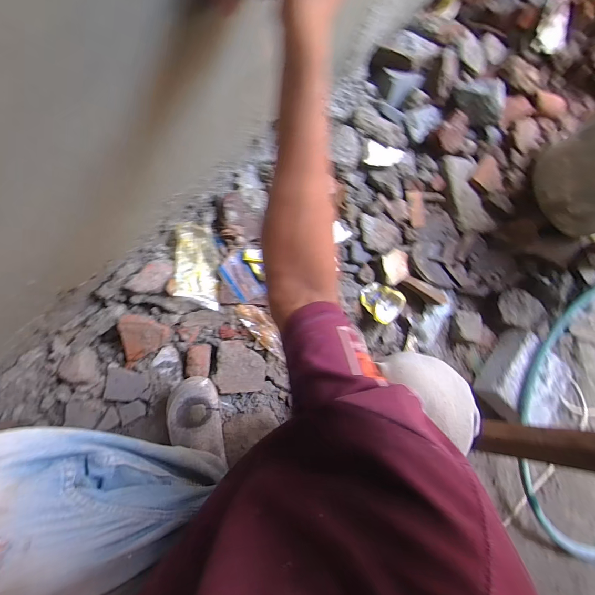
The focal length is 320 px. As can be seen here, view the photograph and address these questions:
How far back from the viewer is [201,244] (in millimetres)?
672

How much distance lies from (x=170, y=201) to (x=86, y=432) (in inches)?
14.01

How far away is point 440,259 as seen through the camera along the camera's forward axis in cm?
79.7

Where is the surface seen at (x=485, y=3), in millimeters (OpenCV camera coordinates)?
(538, -840, 920)

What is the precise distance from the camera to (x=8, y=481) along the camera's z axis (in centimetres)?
25.6

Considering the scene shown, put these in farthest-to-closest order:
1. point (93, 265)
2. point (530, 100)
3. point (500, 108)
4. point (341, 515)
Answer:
point (530, 100)
point (500, 108)
point (93, 265)
point (341, 515)

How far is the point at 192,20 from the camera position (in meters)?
0.299

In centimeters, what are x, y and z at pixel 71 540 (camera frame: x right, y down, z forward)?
(-20.0, 21.6, 28.5)

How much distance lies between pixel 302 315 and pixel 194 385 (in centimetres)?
39.0

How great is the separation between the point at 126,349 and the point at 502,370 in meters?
0.855

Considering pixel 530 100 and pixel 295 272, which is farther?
pixel 530 100

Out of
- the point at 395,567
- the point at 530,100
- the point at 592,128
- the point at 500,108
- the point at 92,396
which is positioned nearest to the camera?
the point at 395,567

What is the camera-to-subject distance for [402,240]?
807mm

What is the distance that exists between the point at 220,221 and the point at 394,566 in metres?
0.639

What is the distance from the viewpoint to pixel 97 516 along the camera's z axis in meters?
0.308

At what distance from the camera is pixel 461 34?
872 millimetres

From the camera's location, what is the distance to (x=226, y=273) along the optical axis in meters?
0.673

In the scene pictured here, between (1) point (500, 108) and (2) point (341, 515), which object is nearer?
(2) point (341, 515)

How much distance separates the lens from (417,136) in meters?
0.856

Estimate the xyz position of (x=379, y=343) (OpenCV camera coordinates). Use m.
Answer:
(0.197, 0.110, 0.769)

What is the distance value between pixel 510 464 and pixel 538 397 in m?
0.178

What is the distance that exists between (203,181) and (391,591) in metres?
0.594
